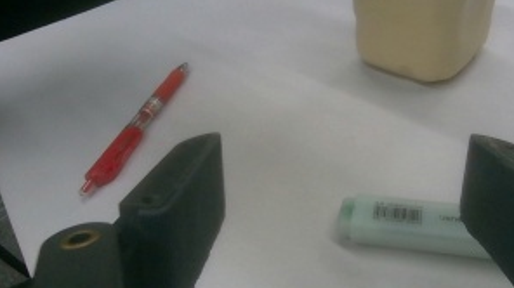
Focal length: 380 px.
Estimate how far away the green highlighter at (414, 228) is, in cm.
17.8
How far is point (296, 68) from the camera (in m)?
0.319
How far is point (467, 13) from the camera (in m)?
0.240
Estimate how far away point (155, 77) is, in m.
0.339
